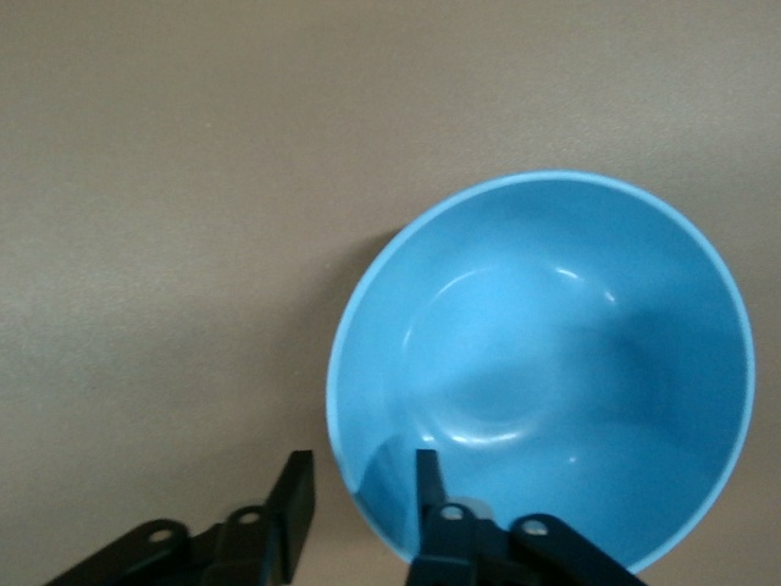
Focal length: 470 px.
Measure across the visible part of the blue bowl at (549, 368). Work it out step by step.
Real span ≈ 13.6 cm
Opposite edges: (330, 357), (754, 380)
Span in the image = √((754 − 330)² + (380 − 357)²) = 425 px
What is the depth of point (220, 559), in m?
0.096
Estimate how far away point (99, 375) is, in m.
0.183
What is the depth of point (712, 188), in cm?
19.8
